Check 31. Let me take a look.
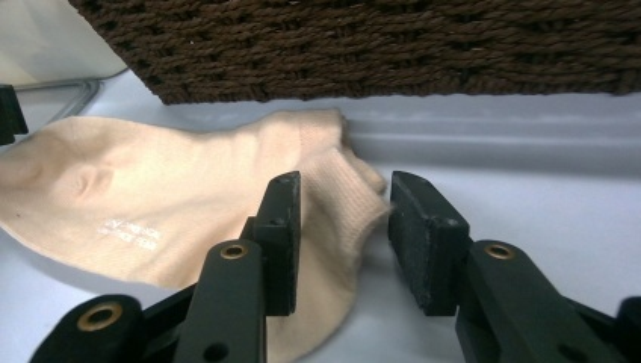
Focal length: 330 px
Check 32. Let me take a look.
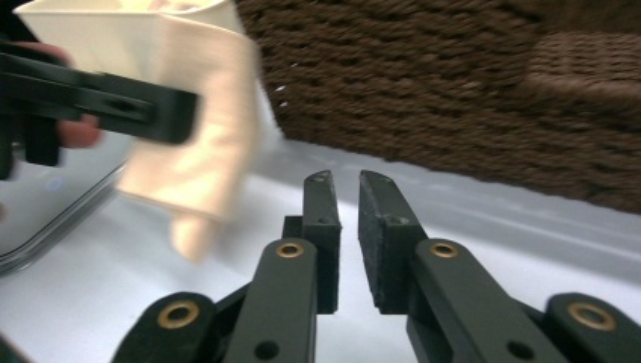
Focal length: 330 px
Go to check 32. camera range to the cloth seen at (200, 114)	14.3cm
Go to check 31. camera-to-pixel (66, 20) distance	23.4cm
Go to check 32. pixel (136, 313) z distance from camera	15.7cm
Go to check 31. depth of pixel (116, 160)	17.1cm
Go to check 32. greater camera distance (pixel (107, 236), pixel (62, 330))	pixel (107, 236)
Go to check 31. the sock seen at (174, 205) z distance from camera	14.1cm
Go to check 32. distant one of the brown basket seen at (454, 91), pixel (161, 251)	pixel (161, 251)
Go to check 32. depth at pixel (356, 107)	19.2cm
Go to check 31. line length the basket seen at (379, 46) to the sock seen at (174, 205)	10.9cm
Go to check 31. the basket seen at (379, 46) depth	13.5cm
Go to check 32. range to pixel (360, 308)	14.3cm
